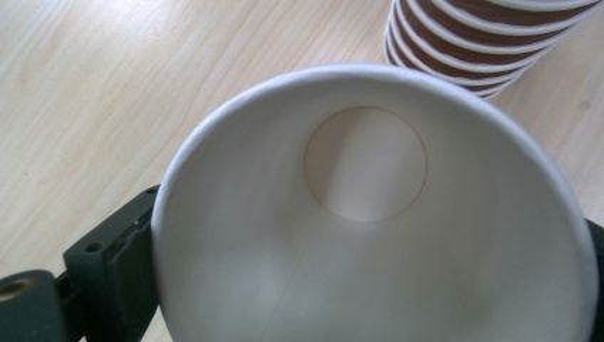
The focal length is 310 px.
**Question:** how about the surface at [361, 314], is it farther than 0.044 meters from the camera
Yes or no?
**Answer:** Yes.

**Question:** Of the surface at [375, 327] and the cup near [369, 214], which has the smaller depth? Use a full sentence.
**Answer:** Between the cup near [369, 214] and the surface at [375, 327], the nearer to the camera turns out to be the surface at [375, 327].

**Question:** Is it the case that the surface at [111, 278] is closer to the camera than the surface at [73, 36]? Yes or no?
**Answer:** Yes.

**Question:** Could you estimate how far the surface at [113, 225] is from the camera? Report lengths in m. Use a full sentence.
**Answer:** The picture puts the surface at [113, 225] at a depth of 0.068 meters.

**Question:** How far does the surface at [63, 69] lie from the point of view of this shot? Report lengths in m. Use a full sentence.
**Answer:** The distance between the lens and the surface at [63, 69] is 0.220 meters.

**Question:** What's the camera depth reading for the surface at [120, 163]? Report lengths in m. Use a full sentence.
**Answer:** In this image, the depth of the surface at [120, 163] is roughly 0.201 meters.

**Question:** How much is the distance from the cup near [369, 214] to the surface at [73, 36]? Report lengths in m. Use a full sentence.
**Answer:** The Euclidean distance from the cup near [369, 214] to the surface at [73, 36] measures 0.246 meters.

